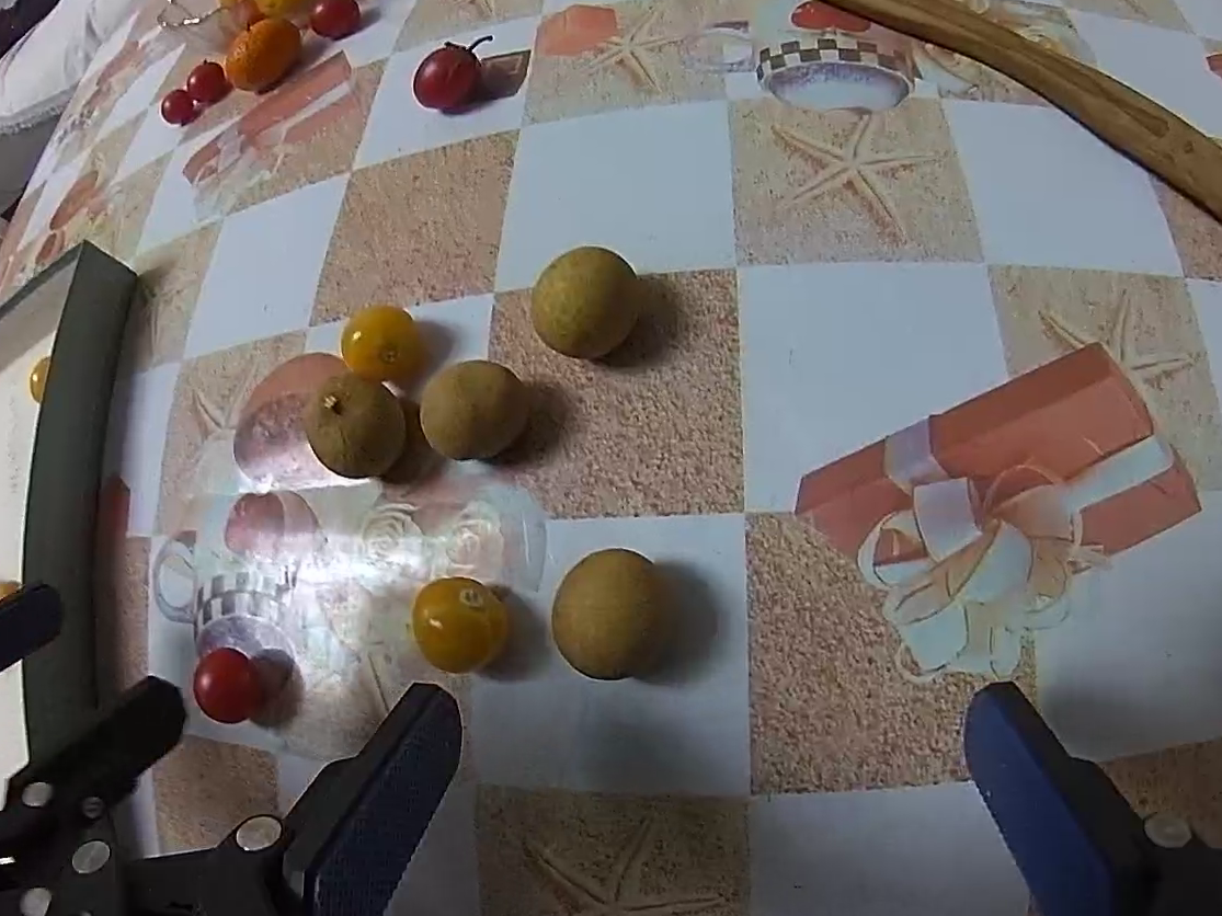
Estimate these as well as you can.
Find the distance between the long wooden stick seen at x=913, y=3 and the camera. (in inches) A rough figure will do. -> Depth: 7 inches.
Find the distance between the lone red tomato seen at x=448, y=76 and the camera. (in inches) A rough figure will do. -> Depth: 7 inches.
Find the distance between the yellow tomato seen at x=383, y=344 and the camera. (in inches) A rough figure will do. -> Depth: 6 inches.
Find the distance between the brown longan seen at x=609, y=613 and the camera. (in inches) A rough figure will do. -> Depth: 5 inches.
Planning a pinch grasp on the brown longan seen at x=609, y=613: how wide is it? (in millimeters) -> 24 millimeters
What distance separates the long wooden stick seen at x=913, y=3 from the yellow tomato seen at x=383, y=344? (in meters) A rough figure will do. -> Just about 0.20 meters.
